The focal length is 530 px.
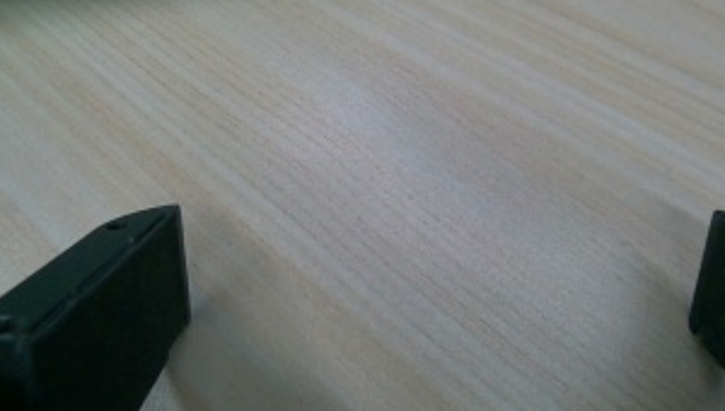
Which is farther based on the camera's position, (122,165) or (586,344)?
(122,165)

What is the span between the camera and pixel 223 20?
13.0cm

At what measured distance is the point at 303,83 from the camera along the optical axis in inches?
4.76

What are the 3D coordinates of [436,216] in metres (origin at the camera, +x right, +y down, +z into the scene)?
(0.015, 0.002, 0.105)

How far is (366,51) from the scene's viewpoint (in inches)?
4.89

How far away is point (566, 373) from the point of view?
0.091 m

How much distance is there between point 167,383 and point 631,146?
0.103 metres

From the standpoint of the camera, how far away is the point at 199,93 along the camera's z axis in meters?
0.121

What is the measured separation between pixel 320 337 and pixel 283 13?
0.264 feet

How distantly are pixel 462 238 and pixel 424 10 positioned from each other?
0.061 meters

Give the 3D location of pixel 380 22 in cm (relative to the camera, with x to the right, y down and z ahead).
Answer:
(0.5, -4.5, 12.8)

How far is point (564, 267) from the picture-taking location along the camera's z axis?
0.100 m

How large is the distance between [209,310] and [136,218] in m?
0.030

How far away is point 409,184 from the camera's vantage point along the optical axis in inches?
4.28

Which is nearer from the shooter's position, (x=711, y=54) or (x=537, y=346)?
(x=537, y=346)

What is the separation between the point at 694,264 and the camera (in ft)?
0.323

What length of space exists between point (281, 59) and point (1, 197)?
0.066m

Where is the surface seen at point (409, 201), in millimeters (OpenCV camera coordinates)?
(10, -1, 107)

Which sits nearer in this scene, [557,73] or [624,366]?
[624,366]

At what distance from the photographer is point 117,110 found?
0.120 metres

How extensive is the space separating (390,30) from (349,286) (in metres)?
0.065
